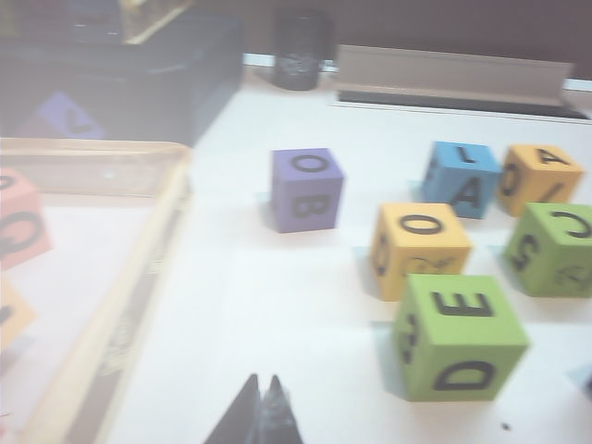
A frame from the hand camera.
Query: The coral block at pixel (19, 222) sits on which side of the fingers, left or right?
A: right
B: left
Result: B
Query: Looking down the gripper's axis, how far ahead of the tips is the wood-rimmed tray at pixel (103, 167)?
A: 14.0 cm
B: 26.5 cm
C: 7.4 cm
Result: B
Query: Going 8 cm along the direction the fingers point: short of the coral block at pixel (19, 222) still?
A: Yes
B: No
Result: A
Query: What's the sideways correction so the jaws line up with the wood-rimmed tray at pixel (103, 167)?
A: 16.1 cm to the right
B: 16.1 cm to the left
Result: B
